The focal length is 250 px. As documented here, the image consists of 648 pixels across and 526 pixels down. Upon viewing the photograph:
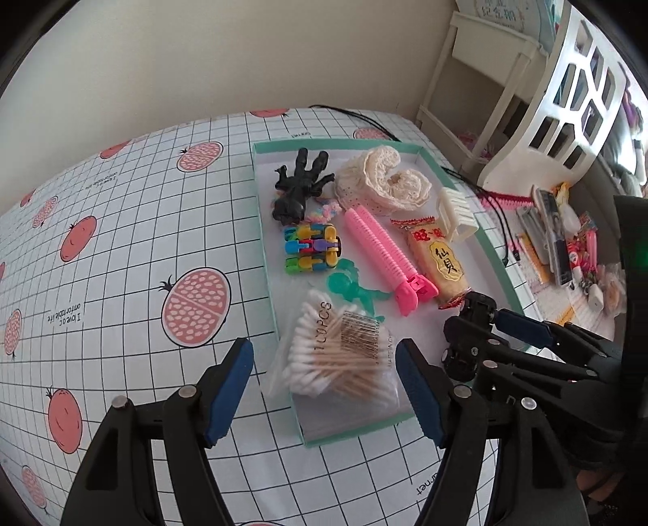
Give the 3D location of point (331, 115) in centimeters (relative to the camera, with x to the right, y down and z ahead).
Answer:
(1.5, -28.0, 36.1)

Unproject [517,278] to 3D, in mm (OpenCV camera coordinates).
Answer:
(250, 0, 248)

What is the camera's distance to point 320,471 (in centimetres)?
13.9

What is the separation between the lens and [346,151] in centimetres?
28.3

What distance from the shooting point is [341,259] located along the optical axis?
8.17 inches

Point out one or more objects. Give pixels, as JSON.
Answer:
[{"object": "teal-rimmed tray", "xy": [266, 226]}]

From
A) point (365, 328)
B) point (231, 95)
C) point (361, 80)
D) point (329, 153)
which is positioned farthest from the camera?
point (361, 80)

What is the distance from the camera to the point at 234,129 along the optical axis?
1.021 feet

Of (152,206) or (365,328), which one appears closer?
(365,328)

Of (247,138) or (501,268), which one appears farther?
(247,138)

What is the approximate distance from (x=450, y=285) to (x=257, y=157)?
244 mm

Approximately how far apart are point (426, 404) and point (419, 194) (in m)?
0.20

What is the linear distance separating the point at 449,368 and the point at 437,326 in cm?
4.1

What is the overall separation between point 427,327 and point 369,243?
89mm

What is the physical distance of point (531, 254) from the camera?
292 mm

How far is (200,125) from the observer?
0.31 meters

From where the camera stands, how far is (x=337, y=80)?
383mm

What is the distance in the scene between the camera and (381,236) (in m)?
0.21
